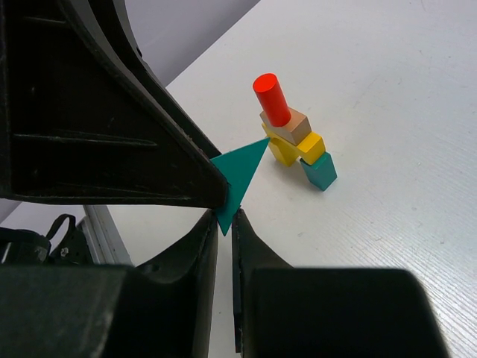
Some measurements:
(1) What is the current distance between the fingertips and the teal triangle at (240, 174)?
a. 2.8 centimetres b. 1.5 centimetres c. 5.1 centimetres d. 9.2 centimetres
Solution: a.
